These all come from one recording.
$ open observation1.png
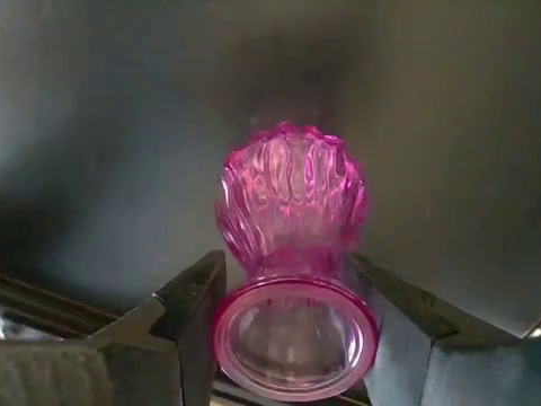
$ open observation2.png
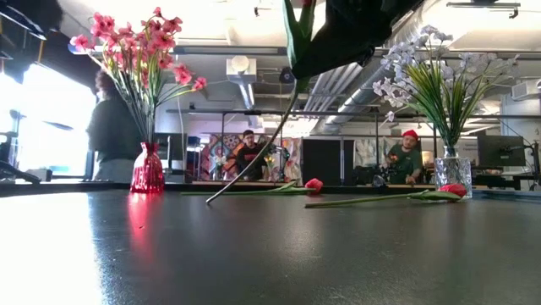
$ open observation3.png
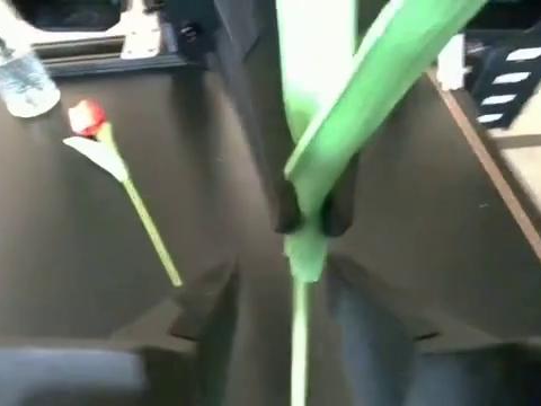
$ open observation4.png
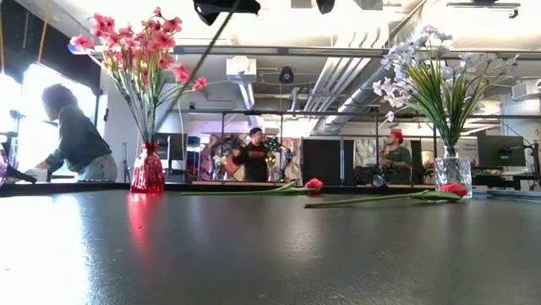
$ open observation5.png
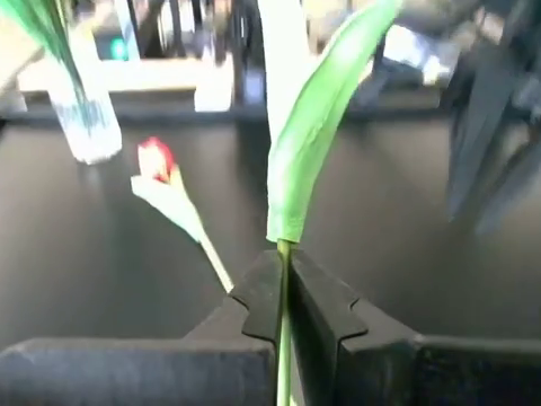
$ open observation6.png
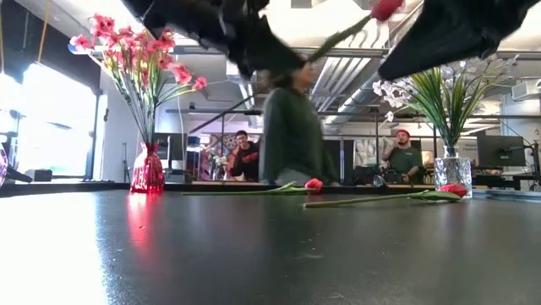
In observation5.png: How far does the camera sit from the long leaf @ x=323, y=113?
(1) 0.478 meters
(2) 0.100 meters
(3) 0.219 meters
2
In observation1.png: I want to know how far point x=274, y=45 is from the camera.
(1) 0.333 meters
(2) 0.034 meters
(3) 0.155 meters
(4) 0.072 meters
3
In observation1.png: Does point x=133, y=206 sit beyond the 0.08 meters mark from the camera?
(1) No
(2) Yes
2
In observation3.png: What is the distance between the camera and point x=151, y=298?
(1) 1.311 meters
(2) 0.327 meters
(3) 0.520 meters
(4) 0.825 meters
2
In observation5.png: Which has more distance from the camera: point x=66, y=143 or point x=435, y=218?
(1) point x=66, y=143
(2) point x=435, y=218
1
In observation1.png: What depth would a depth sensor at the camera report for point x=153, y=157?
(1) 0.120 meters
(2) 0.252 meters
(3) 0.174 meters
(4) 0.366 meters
3
